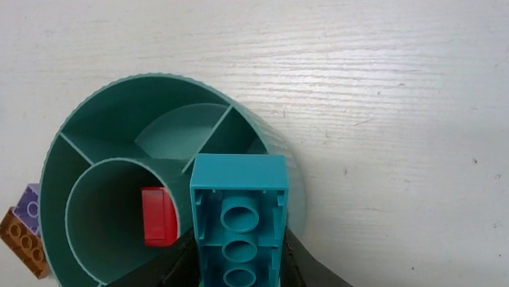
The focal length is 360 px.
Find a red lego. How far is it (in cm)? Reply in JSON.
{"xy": [159, 216], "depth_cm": 19.1}
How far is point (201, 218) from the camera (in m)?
0.125
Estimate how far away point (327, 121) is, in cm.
25.2
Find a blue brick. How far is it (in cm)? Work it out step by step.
Pixel: (238, 190)
Edge pixels: (195, 228), (284, 230)
Span in pixels = √((284 − 195)² + (230 − 228)²) = 89 px
True span ≈ 3.1 cm
Distance = focal length × true span ÷ span in pixels = 360 × 3.1 ÷ 89 = 12.5 cm
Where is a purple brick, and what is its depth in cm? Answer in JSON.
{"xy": [25, 210], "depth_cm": 30.7}
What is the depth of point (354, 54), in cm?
24.4
